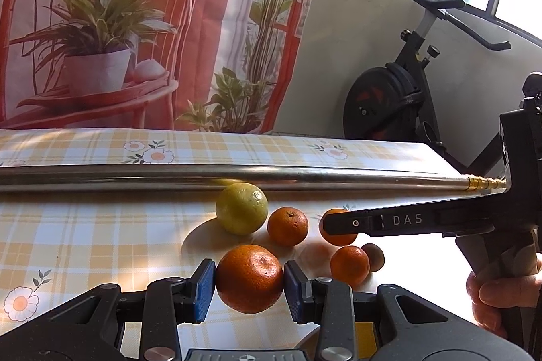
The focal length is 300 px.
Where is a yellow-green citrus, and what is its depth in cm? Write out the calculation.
Location: (241, 207)
Endpoints: (242, 182), (242, 236)
Apparent size = 236 - 182 = 54 px
Real size: about 4.7 cm
Depth = focal length * real size / apparent size = 300 * 4.7 / 54 = 26.1 cm
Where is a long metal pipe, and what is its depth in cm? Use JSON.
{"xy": [173, 177], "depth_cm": 28.8}
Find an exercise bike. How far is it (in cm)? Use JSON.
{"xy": [394, 104], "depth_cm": 111.8}
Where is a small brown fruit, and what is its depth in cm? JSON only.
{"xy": [375, 257], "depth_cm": 26.0}
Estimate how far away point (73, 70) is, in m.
0.445
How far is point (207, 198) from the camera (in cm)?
30.6
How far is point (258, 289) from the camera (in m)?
0.129
